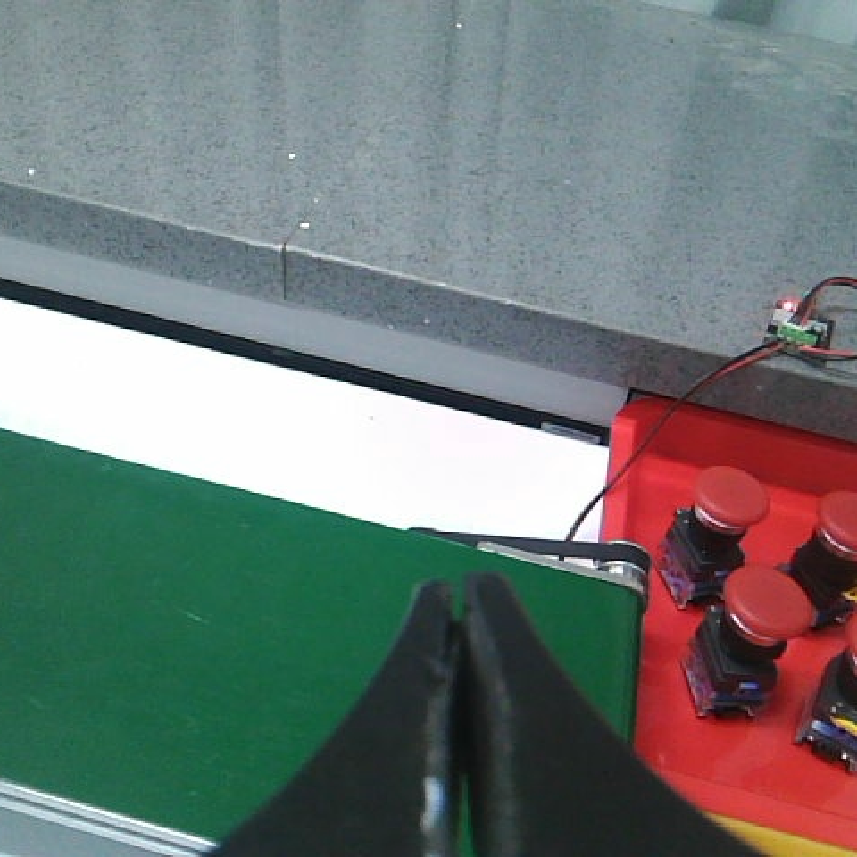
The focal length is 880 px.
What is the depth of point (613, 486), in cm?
49.4
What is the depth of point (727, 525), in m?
0.42
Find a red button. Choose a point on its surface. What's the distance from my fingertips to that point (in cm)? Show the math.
Where the fingertips would meet: at (475, 649), depth ≈ 11.7 cm
Red button: at (766, 602), depth ≈ 38.4 cm
Forward = object depth − fingertip depth = 38.4 − 11.7 = 26.7 cm
Right of the fingertips ≈ 13.3 cm
Down from the fingertips ≈ 5.3 cm
Distance = √(forward² + right² + down²) = √(26.7² + 13.3² + 5.3²) = 30.3 cm
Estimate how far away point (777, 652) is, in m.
0.39
